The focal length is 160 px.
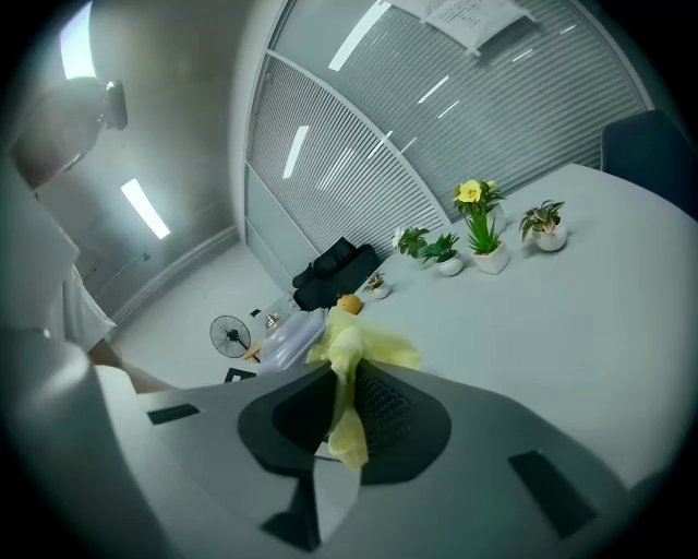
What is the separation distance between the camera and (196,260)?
2.883 m

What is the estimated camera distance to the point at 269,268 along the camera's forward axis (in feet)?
10.362

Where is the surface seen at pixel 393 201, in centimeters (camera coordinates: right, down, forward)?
(25.8, -41.4, 82.6)

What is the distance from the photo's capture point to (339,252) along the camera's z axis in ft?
3.745

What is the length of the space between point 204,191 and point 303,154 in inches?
91.36

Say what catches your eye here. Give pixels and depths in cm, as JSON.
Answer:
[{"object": "yellow cloth", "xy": [347, 359], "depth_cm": 9.8}]

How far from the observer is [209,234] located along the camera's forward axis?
9.374 ft

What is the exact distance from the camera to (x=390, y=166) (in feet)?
2.342

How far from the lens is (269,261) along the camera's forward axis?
2.900m

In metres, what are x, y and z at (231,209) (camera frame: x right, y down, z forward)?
(-2.199, -1.327, 2.667)

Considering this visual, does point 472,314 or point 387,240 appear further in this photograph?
point 387,240

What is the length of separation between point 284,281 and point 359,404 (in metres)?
3.153

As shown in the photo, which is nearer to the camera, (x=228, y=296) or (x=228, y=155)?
(x=228, y=155)

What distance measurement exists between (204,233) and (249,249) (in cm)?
105.1

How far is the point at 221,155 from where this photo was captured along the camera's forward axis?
1639 millimetres

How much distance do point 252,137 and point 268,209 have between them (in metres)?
0.816

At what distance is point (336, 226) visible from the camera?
48.49 inches

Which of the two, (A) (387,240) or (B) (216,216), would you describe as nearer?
(A) (387,240)
